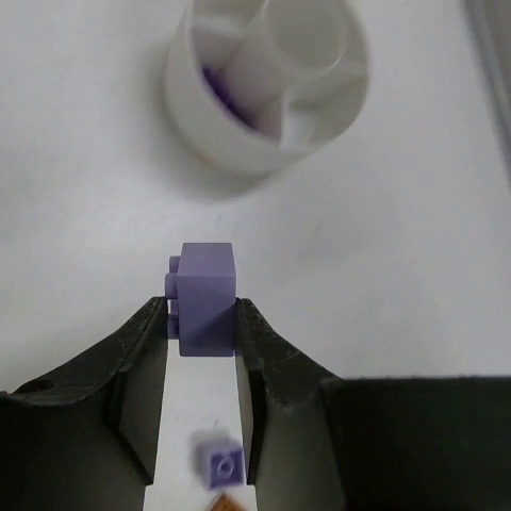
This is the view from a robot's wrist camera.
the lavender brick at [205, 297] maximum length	0.043 m.
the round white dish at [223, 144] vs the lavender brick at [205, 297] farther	The round white dish.
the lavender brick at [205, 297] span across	0.023 m.
